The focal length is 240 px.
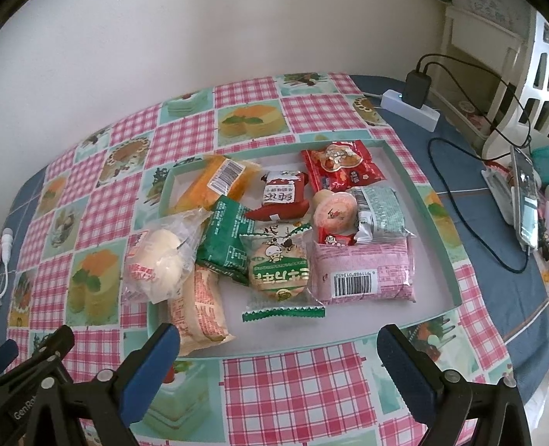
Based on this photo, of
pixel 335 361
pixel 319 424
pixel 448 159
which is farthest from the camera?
pixel 448 159

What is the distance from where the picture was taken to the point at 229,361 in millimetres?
182

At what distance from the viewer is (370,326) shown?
0.19 metres

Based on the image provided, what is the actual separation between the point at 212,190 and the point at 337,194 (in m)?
0.12

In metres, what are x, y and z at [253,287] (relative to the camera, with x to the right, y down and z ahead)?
(-0.017, 0.051, 0.185)

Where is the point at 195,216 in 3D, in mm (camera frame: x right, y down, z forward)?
(-61, -6, 178)

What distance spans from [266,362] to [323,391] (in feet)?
0.18

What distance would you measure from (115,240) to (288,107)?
349mm

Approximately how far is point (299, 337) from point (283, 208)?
0.385ft

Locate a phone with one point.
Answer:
(525, 199)

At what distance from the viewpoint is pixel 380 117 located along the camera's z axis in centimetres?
36.8

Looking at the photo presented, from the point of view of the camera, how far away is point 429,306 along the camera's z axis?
7.36 inches

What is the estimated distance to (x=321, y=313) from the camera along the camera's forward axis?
0.18 m

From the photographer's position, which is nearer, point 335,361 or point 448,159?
point 335,361

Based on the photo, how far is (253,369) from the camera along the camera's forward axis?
6.91 inches

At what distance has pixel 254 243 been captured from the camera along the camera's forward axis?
202mm

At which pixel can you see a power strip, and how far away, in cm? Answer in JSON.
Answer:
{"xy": [422, 115], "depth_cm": 34.1}

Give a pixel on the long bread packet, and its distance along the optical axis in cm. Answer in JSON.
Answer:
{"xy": [199, 311], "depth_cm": 17.1}

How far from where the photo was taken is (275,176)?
0.26 m

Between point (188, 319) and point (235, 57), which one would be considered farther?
point (235, 57)

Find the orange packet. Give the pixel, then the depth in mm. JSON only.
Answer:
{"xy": [214, 184], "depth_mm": 240}

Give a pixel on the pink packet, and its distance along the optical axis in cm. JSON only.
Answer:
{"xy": [361, 272], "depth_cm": 18.0}

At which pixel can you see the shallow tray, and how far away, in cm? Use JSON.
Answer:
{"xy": [424, 266], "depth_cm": 21.0}
